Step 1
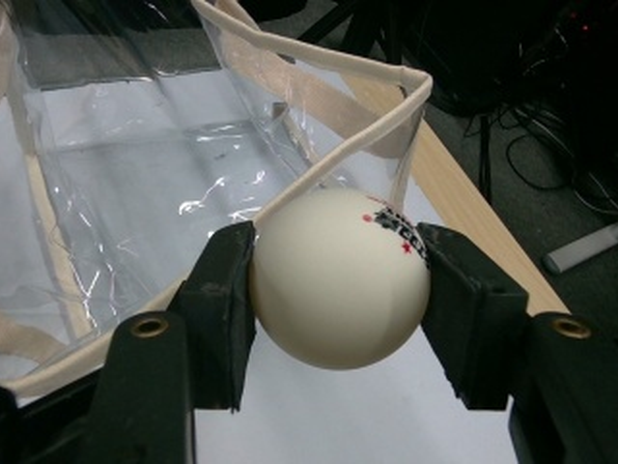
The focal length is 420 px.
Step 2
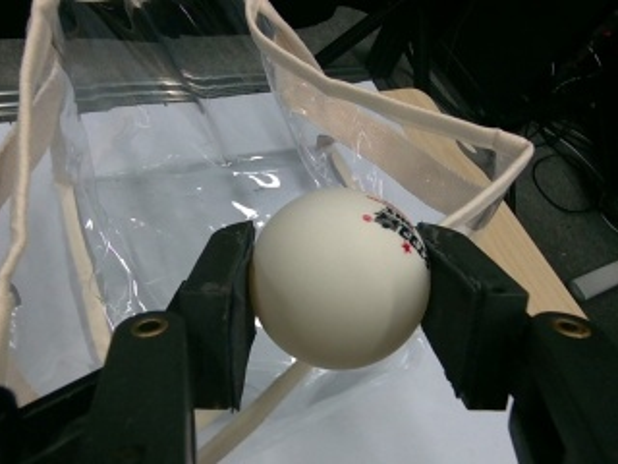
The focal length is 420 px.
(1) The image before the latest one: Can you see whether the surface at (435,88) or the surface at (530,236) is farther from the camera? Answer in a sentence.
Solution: Looking at the surface at (435,88) and the surface at (530,236), the one further back is the surface at (435,88).
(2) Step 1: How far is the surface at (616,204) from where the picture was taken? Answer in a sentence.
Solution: The z-distance from the camera to the surface at (616,204) is 1.55 meters.
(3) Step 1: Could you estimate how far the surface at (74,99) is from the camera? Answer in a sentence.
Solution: The estimated depth of the surface at (74,99) from the camera is 0.38 meters.
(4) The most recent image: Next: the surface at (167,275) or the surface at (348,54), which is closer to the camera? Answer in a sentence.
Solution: Of the surface at (167,275) and the surface at (348,54), the lower depth value goes to the surface at (167,275).
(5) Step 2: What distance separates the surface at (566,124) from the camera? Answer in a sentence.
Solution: The camera depth at the surface at (566,124) is 1.70 meters.
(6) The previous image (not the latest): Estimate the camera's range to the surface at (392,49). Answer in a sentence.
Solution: The photo places the surface at (392,49) at a depth of 1.38 meters.
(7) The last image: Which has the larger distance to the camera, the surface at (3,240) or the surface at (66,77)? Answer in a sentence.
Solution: Looking at the surface at (3,240) and the surface at (66,77), the one further back is the surface at (3,240).
